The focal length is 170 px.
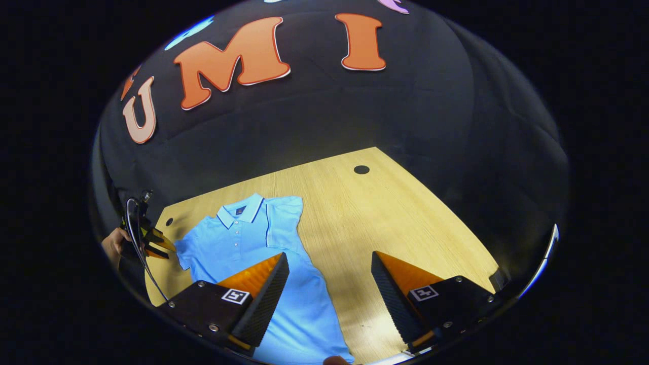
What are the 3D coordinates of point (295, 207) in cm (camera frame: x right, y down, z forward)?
(-7.8, 6.1, 41.8)

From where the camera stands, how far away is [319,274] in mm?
256

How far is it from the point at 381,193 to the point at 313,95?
0.37 meters

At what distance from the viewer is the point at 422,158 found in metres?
0.62

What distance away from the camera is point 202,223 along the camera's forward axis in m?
0.39

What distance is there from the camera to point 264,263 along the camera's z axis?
0.385ft

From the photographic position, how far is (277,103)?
1.274 feet

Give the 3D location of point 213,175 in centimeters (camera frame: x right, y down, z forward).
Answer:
(-42.7, -4.9, 51.3)

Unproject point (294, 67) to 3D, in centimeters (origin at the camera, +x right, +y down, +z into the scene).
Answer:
(-8.2, -35.4, 30.8)

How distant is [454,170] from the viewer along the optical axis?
1.892 feet

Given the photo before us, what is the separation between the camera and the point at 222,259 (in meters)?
0.29

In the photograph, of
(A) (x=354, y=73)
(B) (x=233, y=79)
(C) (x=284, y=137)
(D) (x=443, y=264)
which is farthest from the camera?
(C) (x=284, y=137)

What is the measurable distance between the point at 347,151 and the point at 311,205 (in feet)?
1.03

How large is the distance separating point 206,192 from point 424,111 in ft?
3.17

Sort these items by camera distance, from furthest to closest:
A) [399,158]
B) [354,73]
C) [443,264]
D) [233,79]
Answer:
[399,158]
[354,73]
[233,79]
[443,264]

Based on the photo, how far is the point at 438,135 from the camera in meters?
0.52

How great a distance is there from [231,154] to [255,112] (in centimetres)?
19.0

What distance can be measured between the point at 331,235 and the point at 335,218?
0.05 meters

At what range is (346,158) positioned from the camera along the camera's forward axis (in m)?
0.61

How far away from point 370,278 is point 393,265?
17.6cm

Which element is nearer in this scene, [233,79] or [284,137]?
[233,79]

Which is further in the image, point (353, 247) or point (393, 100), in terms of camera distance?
point (393, 100)

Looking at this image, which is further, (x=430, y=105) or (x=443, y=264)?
(x=430, y=105)
